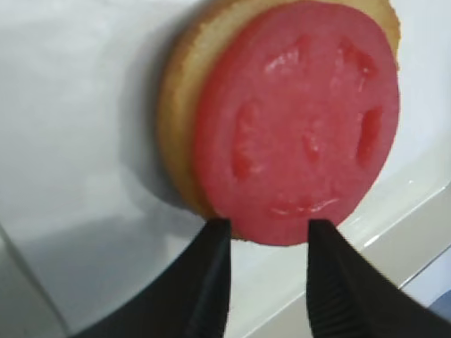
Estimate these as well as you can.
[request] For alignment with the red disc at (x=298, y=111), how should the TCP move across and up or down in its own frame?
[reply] right by 0.8 centimeters; up by 3.2 centimeters
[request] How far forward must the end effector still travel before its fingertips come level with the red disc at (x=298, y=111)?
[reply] 2.7 centimeters
